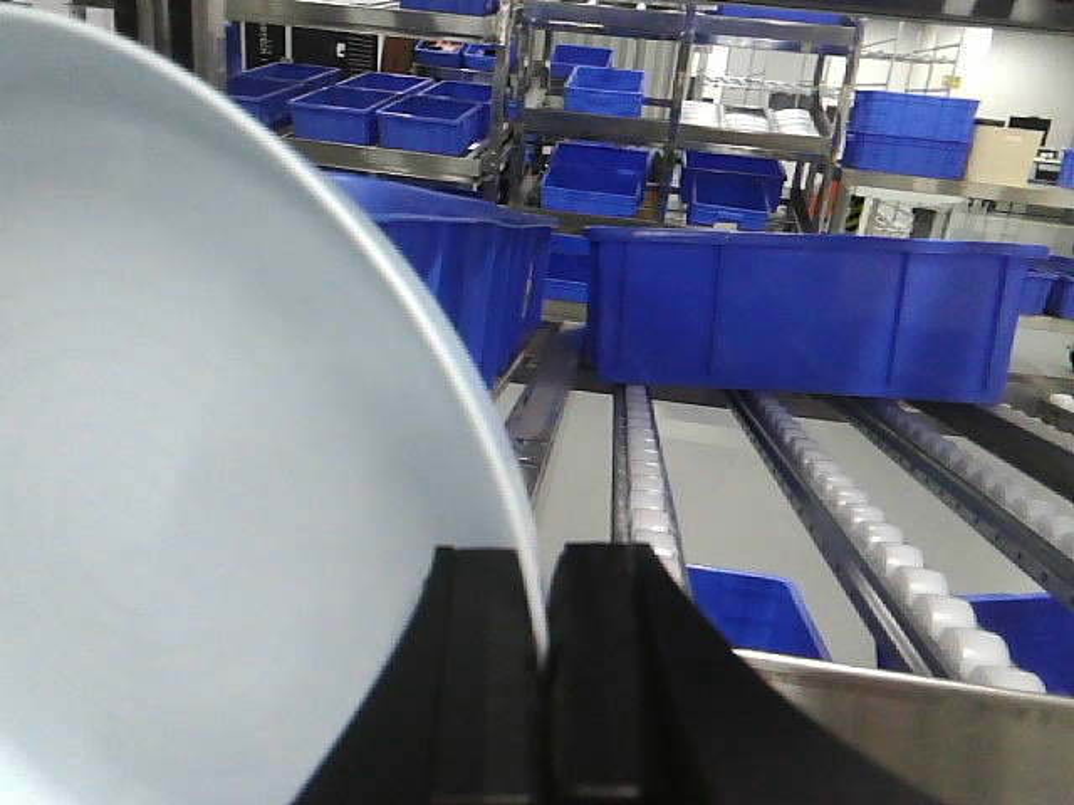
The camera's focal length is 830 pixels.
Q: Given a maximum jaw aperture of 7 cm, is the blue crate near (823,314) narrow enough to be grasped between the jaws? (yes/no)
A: No
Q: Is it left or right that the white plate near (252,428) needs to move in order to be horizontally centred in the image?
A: Right
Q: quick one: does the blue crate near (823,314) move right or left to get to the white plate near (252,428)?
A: Left
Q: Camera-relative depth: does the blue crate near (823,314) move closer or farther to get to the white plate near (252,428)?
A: Closer
